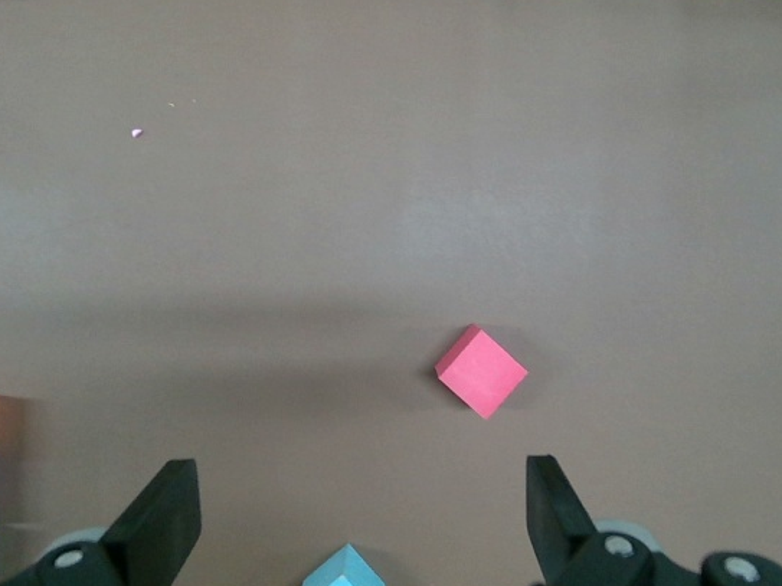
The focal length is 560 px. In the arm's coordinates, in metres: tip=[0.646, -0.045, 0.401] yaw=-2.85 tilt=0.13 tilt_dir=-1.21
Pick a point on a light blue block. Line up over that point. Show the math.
Light blue block: pixel (344, 579)
Going straight down, the gripper lands at: (391, 325)
Error right in the picture ~ -0.046 m
Error up in the picture ~ -0.230 m
Picture right, in the arm's axes = (cos(yaw), sin(yaw)) = (cos(-2.85), sin(-2.85)) = (-0.958, -0.287)
Picture up, in the arm's axes = (-sin(yaw), cos(yaw)) = (0.287, -0.958)
Move = error right * picture right + error up * picture up = -0.046 * (-0.958, -0.287) + (-0.230) * (0.287, -0.958) = (-0.022, 0.234) m
New position = tip + move = (0.646, -0.045) + (-0.022, 0.234) = (0.624, 0.189) m
Distance to move = sqrt((-0.022)**2 + 0.234**2) = 0.235 m
Lined up before moving (within 0.02 m)? 0.235 >= 0.02, so no
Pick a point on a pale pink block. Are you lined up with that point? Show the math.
Pale pink block: pixel (478, 370)
Going straight down, the gripper lands at: (391, 325)
Error right in the picture ~ 0.081 m
Error up in the picture ~ -0.038 m
Picture right, in the arm's axes = (cos(yaw), sin(yaw)) = (cos(-2.85), sin(-2.85)) = (-0.958, -0.287)
Picture up, in the arm's axes = (-sin(yaw), cos(yaw)) = (0.287, -0.958)
Move = error right * picture right + error up * picture up = 0.081 * (-0.958, -0.287) + (-0.038) * (0.287, -0.958) = (-0.089, 0.013) m
New position = tip + move = (0.646, -0.045) + (-0.089, 0.013) = (0.557, -0.032) m
Distance to move = sqrt((-0.089)**2 + 0.013**2) = 0.090 m
Lined up (within 0.02 m)? 0.090 >= 0.02, so no
